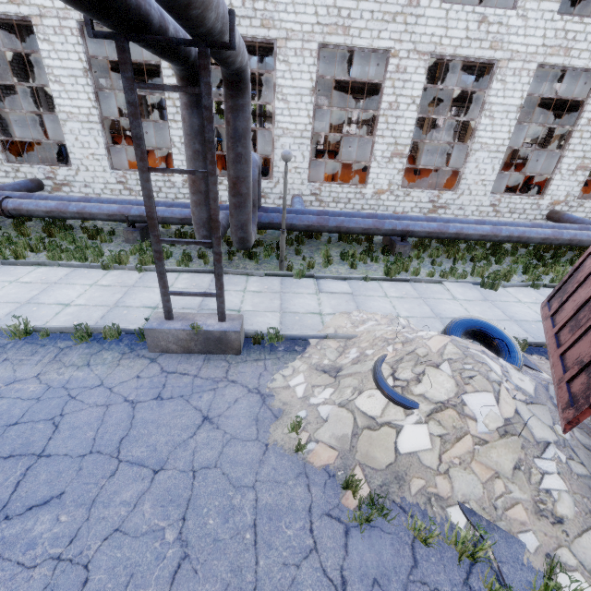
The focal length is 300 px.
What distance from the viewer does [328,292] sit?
8227 millimetres

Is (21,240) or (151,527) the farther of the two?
(21,240)

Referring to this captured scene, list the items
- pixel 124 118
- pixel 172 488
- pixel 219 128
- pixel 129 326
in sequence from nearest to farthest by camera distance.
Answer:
pixel 172 488 → pixel 129 326 → pixel 124 118 → pixel 219 128

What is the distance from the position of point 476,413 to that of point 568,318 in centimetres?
182

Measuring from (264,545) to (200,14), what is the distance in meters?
5.52

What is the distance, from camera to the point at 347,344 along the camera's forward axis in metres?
6.23

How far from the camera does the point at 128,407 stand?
4.60 m

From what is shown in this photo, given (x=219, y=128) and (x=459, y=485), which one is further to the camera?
(x=219, y=128)

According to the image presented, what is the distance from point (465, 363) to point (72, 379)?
252 inches

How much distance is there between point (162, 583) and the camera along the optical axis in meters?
2.88

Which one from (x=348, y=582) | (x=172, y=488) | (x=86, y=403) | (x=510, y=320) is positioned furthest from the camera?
(x=510, y=320)

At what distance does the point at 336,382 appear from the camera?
16.8ft

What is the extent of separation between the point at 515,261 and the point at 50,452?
46.7 ft

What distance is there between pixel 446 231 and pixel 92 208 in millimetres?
12361

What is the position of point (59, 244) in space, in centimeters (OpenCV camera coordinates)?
(-777, -169, 973)

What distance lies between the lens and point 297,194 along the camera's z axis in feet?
46.1

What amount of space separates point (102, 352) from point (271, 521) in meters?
4.35

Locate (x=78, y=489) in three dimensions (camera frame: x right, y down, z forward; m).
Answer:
(-2.60, 2.34, 3.55)

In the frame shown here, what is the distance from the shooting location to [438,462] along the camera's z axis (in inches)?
150

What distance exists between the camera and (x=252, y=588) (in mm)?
2891

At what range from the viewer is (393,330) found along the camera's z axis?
591cm

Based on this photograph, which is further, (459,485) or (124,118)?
(124,118)

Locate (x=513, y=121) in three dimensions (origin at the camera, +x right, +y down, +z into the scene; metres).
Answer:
(9.61, -7.66, 13.01)
